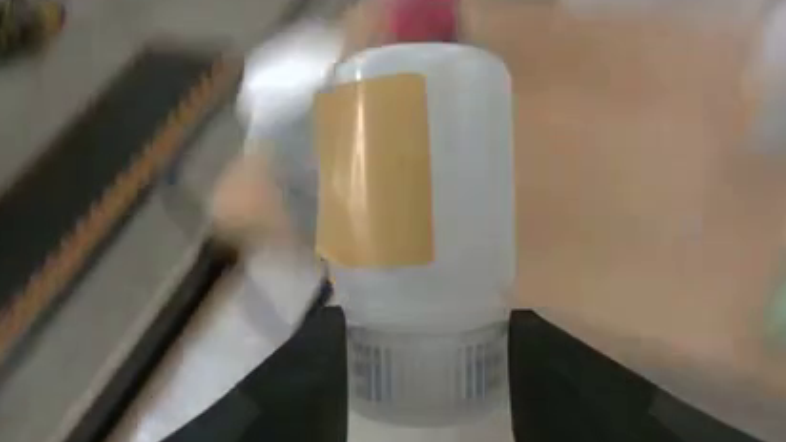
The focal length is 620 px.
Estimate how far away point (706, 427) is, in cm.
6.5
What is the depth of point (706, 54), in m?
0.307
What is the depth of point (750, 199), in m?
0.254
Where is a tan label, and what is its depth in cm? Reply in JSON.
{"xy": [405, 166], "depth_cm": 10.0}
